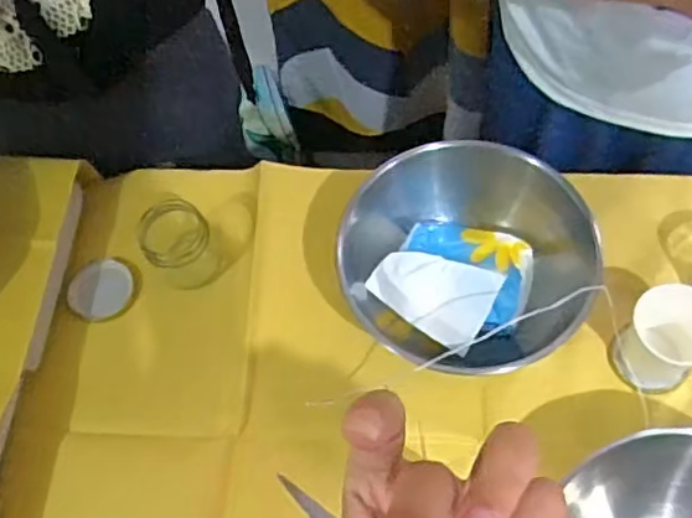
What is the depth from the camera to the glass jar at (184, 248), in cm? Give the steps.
Edges: (157, 202), (199, 287)
Actual size across the line of sight ~ 9.8 cm
Size in pixels = sqrt((199 - 157)**2 + (287 - 202)**2) = 95 px
Focal length ~ 710 px
Depth = focal length * actual size / size in pixels = 710 * 9.8 / 95 = 73.2 cm
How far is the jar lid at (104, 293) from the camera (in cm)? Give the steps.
Edges: (67, 289), (134, 289)
Actual size across the line of sight ~ 7.2 cm
Size in pixels = 134 - 67 = 67 px
Depth = focal length * actual size / size in pixels = 710 * 7.2 / 67 = 76.3 cm
